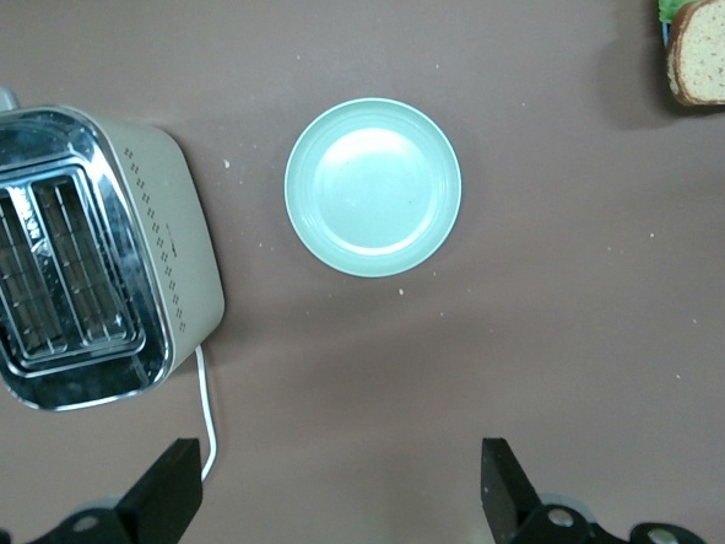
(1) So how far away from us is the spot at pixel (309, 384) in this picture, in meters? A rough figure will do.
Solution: roughly 0.60 m
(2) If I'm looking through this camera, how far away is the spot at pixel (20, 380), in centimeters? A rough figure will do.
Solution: roughly 41 cm
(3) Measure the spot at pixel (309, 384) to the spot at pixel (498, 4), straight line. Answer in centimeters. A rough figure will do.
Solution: roughly 50 cm
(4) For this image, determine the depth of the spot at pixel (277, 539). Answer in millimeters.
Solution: roughly 650 mm
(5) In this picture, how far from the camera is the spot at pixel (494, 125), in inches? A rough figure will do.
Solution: roughly 21 in
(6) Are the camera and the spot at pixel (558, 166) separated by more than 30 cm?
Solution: yep
